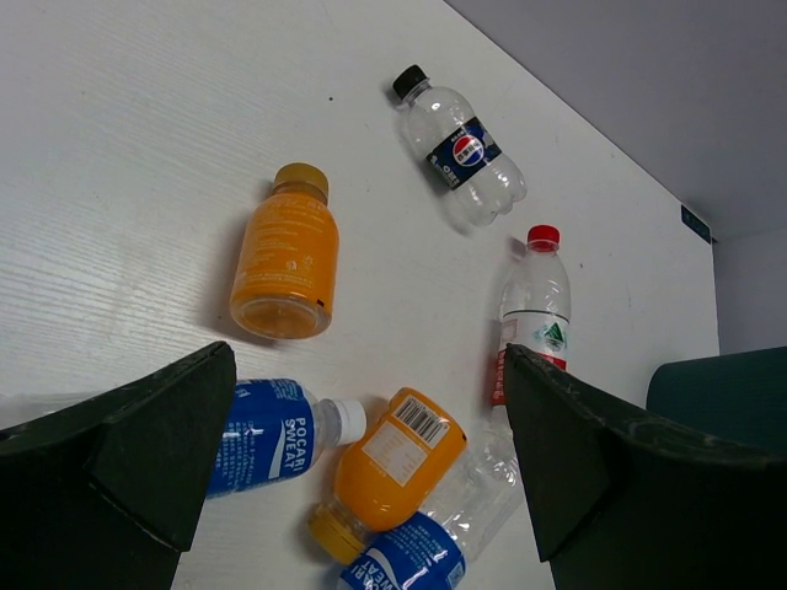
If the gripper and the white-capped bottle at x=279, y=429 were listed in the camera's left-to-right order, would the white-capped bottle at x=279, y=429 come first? yes
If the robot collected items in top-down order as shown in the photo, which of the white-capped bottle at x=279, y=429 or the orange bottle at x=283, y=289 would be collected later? the white-capped bottle
